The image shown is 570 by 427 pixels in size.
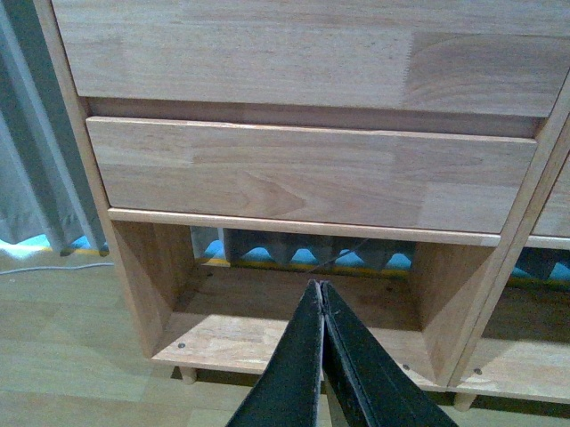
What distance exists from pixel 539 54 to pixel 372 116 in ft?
0.55

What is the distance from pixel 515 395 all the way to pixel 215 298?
605 millimetres

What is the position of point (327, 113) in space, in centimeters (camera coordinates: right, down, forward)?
(4.9, -12.1, 40.7)

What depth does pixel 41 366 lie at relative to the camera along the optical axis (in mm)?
742

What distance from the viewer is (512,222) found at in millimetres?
447

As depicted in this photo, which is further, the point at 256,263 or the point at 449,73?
the point at 256,263

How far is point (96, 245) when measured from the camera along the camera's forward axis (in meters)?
1.00

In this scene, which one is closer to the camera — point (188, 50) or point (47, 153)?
point (188, 50)

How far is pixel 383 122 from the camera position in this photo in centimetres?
40.5

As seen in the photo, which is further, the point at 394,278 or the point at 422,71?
the point at 394,278

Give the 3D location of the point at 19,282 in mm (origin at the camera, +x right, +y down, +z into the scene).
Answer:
(-713, 171, 945)

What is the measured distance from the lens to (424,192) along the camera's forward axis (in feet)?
1.44

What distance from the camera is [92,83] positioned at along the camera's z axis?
0.41m

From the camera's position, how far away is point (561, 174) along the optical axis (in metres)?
0.42

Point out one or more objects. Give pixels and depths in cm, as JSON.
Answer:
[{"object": "curtain", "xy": [36, 160], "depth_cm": 90.7}]

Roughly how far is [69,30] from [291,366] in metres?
0.45

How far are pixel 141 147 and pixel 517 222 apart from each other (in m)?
0.48

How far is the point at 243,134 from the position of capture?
42.1 centimetres
